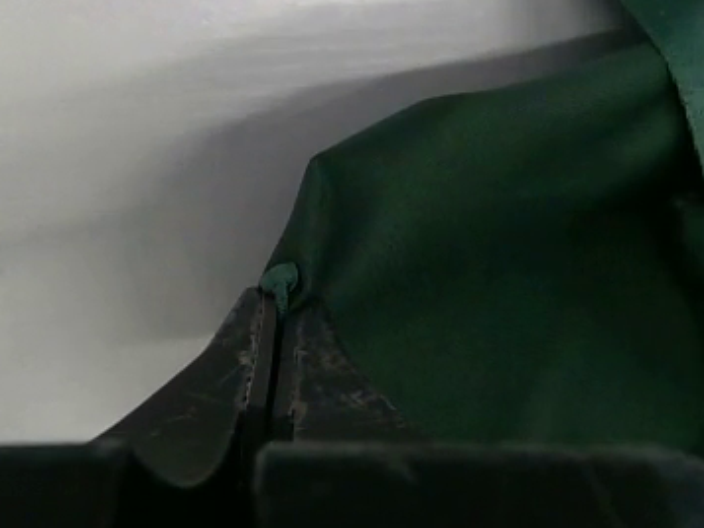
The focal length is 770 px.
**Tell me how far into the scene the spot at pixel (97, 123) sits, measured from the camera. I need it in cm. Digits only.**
17.6

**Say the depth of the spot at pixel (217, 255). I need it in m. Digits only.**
0.199

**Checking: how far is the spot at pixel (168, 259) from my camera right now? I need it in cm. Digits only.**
19.5

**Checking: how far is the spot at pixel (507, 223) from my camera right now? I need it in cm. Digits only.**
20.1

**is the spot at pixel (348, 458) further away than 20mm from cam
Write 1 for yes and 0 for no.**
1

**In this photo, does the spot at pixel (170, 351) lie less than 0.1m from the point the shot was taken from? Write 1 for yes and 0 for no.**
0

